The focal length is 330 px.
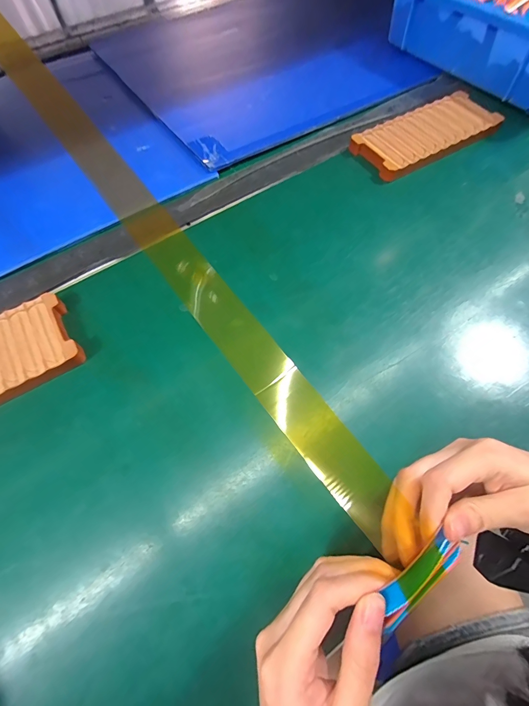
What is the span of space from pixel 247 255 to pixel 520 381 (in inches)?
10.14

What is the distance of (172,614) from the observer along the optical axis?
202mm

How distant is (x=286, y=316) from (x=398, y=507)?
169 millimetres

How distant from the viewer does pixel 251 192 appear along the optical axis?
14.27 inches

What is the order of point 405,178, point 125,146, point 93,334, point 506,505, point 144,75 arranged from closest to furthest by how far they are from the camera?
1. point 506,505
2. point 93,334
3. point 405,178
4. point 125,146
5. point 144,75

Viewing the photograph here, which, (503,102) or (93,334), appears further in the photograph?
(503,102)

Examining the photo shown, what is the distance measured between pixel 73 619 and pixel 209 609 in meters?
0.08

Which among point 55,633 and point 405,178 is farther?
point 405,178

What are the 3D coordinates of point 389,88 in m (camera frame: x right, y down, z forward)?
(0.167, -0.353, 0.442)

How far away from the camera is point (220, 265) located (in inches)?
12.48

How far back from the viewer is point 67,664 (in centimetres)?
19.2

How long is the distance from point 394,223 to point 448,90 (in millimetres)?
277

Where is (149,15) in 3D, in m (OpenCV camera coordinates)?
(-0.201, -0.591, 0.579)

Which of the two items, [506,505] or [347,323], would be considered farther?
[347,323]

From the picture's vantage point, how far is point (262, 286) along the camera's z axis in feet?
1.01

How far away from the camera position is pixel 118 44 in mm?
537

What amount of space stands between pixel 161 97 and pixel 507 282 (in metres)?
0.48

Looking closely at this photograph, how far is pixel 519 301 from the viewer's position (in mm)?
295

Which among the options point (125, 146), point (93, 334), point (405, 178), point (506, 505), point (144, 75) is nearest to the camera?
point (506, 505)

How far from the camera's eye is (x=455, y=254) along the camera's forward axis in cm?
32.0

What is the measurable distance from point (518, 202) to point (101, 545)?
49.3 centimetres

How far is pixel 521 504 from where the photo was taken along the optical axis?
0.574 ft

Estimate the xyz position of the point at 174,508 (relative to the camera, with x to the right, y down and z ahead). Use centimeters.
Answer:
(-6.2, 10.7, 22.9)
